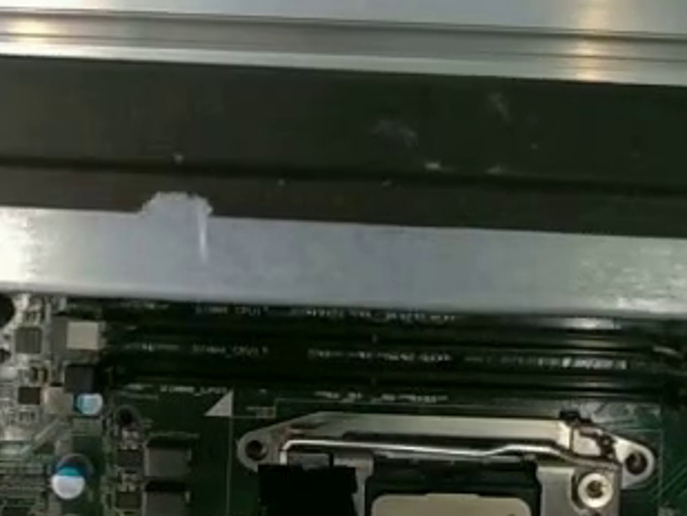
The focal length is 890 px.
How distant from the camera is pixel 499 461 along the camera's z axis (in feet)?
0.735

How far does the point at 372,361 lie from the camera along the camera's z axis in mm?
222

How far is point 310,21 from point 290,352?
0.298 ft

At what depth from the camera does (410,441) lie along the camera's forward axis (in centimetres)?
22.3

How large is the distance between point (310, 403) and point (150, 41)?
0.105 meters

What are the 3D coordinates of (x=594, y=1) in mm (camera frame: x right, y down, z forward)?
(70, -72, 249)

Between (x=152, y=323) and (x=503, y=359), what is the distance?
0.086 m

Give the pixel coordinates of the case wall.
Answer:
(212, 256)

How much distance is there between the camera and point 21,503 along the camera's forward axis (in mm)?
216

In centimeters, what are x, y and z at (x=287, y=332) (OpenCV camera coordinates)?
(-1.4, 1.8, 21.8)

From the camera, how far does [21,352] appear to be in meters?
0.212

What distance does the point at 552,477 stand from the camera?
0.734ft

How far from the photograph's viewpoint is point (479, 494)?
0.222 metres

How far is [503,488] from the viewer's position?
223 millimetres
